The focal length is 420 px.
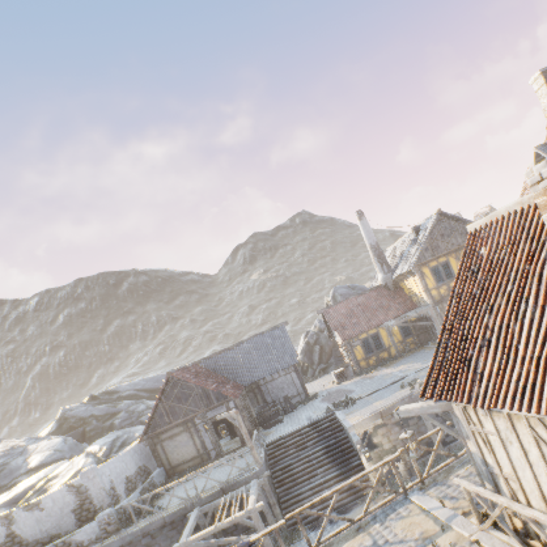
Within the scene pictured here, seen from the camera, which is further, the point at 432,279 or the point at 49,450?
the point at 49,450

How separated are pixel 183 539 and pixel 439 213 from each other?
2491 centimetres

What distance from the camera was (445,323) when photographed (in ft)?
29.5

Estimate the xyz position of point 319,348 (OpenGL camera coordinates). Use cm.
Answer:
(470, -755, -4018)

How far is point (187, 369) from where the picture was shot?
2801 cm

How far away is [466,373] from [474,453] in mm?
1721

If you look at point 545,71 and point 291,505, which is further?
point 545,71

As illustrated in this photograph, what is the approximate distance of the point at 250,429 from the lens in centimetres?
2518

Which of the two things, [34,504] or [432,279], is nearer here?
[34,504]

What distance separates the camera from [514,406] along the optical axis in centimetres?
590

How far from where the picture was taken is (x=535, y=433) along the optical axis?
5.71 metres

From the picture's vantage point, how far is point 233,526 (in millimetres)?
18616

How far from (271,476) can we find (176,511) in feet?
15.8

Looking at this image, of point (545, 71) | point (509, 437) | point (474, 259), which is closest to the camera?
point (509, 437)

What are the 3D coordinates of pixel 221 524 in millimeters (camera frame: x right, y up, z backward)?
(-1934, -9642, -15445)

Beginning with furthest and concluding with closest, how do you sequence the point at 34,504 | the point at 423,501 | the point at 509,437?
the point at 34,504, the point at 423,501, the point at 509,437

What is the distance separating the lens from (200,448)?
25.1m

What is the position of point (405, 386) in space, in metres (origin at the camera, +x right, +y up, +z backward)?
(7.30, -6.32, -21.84)

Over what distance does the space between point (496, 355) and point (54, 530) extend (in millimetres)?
22072

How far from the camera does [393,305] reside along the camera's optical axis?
32393 millimetres

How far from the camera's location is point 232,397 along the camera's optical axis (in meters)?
24.6

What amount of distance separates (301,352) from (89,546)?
2542 cm

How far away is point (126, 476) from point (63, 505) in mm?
3056
